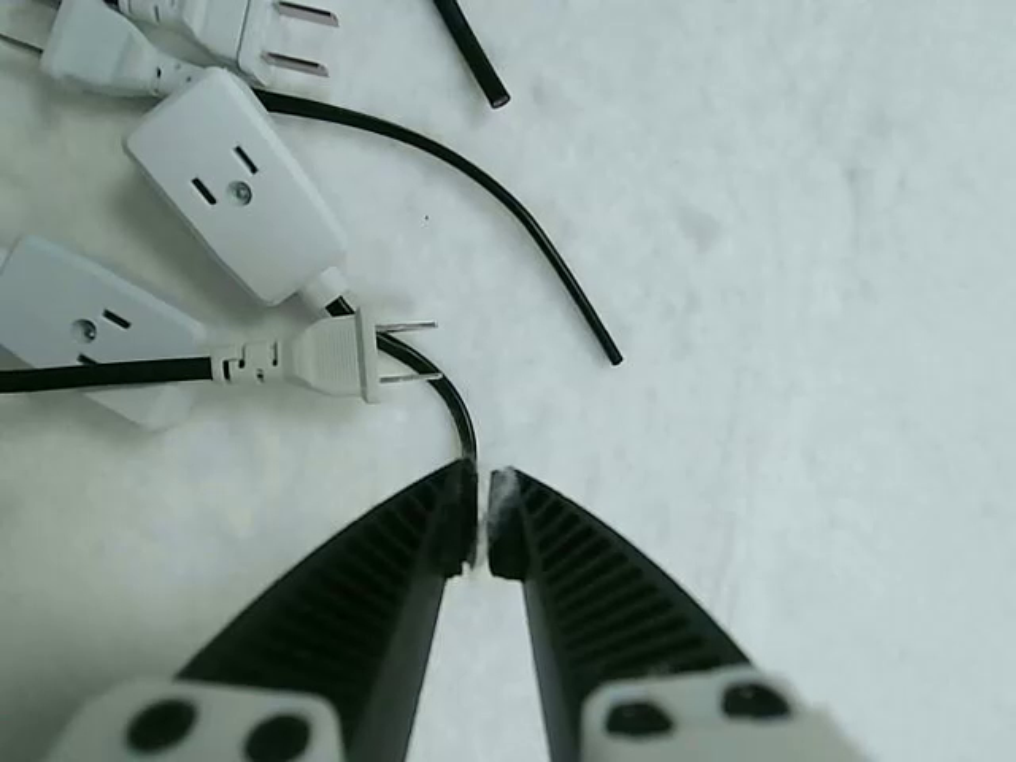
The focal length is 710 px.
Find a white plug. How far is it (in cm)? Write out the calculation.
Pixel: (210, 146)
Opposite edges: (203, 239), (296, 160)
Size in pixels = √((296 - 203)² + (239 - 160)²) = 122 px
Real size ≈ 2.8 cm
Depth = focal length · real size / size in pixels = 710 · 2.8 / 122 = 16.3 cm
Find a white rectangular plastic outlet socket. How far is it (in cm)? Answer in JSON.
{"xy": [69, 313], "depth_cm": 16.6}
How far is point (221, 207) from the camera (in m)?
0.166
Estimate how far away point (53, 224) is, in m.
0.183
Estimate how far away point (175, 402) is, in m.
0.178
